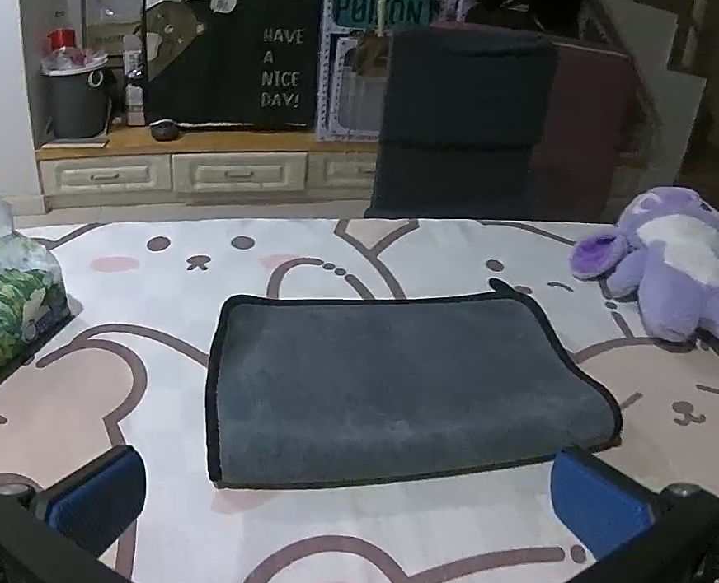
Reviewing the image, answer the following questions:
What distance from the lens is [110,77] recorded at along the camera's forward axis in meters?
2.07

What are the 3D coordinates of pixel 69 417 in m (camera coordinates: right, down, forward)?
(-0.215, 0.093, 0.415)

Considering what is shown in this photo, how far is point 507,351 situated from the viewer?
0.51 metres

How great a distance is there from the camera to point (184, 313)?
53.0 cm

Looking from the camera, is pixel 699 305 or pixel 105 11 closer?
pixel 699 305

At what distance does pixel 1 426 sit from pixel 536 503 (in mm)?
393

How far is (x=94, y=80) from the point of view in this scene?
6.433 feet

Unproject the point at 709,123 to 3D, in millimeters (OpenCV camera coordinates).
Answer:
(1779, -866, 2692)

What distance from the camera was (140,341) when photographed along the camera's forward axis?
1.615ft

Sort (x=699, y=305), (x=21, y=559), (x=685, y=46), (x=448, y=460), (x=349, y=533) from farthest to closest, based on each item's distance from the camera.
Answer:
(x=685, y=46) > (x=699, y=305) > (x=448, y=460) > (x=349, y=533) > (x=21, y=559)

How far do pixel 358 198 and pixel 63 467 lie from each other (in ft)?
6.53

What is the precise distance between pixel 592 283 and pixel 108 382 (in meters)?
0.49

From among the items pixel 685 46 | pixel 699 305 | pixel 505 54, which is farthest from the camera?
pixel 685 46

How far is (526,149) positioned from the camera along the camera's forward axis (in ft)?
4.52

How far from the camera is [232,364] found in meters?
0.47

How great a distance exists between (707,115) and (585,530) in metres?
3.20

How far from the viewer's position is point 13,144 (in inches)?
76.39

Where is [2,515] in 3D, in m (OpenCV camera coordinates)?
(-0.056, 0.035, 0.080)

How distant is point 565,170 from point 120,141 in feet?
5.21

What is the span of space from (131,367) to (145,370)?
0.041 feet

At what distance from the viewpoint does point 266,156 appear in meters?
2.14

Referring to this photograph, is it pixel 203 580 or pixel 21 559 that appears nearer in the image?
pixel 21 559

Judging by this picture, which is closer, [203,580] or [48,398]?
[203,580]
